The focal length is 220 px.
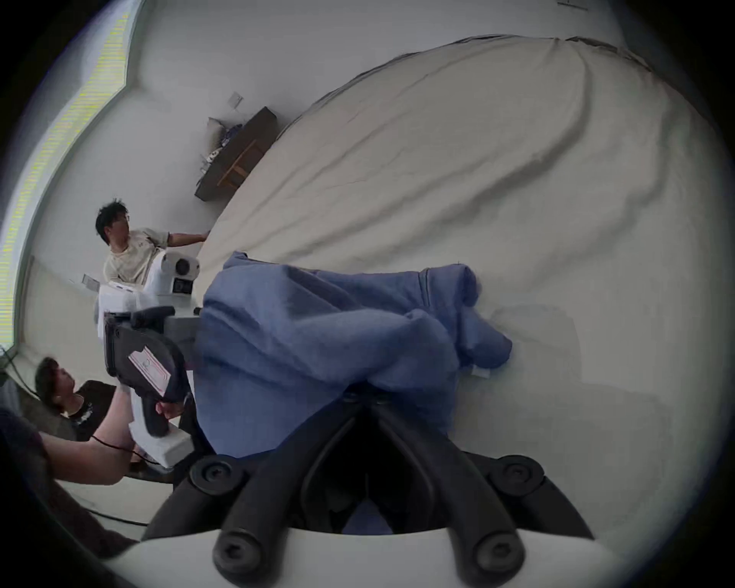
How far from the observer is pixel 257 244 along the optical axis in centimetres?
33.5

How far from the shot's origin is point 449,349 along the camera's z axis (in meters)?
0.093

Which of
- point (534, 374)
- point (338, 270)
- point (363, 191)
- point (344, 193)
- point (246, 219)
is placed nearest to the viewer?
point (534, 374)

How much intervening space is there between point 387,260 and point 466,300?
0.229ft

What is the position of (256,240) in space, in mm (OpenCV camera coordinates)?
(-195, -94, 345)

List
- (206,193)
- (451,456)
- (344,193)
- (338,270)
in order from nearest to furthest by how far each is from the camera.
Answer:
(451,456) < (338,270) < (344,193) < (206,193)

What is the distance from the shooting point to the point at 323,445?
0.061 metres

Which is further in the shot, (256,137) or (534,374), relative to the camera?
(256,137)

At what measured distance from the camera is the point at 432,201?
162mm

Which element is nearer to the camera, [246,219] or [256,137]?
[246,219]

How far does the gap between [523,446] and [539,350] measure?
49mm

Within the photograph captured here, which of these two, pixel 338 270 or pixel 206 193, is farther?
pixel 206 193

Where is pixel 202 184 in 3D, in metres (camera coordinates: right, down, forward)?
(-1.393, -0.928, 1.339)

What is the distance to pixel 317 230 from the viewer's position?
0.239 metres

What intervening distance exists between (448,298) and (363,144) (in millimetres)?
300

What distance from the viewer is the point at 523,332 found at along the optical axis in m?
0.092

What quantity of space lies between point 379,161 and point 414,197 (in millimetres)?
103

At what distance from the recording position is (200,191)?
1476 mm

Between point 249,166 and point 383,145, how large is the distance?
59.98 inches

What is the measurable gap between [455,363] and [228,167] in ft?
5.402

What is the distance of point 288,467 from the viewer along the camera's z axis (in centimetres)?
4.9

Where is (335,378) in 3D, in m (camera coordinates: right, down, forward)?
(-0.014, 0.036, 0.089)

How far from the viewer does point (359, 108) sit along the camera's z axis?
41.8 cm
